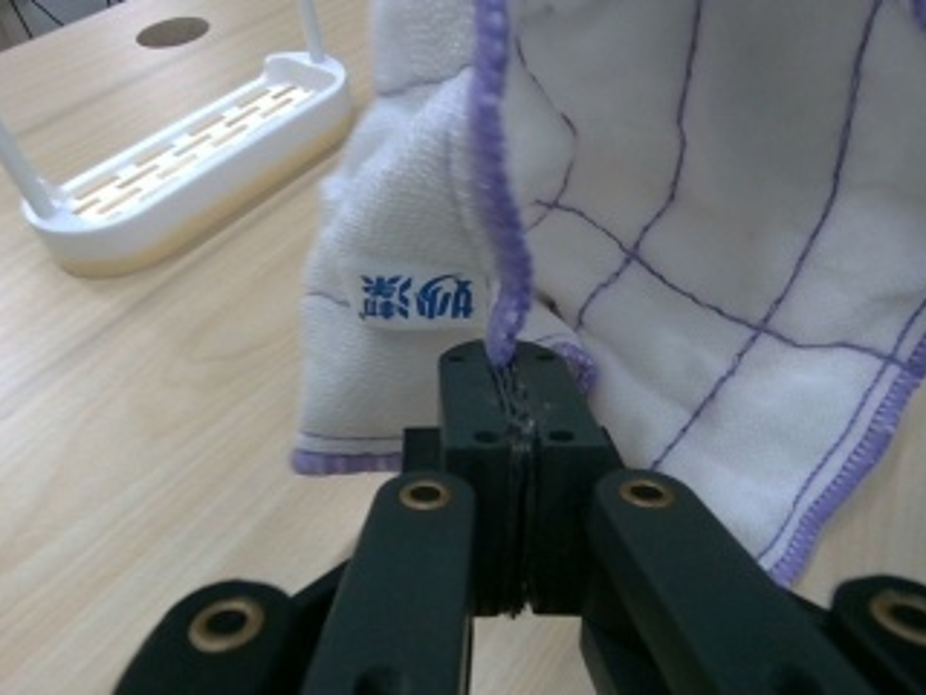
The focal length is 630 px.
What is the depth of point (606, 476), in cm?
7.4
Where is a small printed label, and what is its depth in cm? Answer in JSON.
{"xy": [406, 296], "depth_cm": 10.9}
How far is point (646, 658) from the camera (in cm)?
6.6
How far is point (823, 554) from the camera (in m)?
0.17
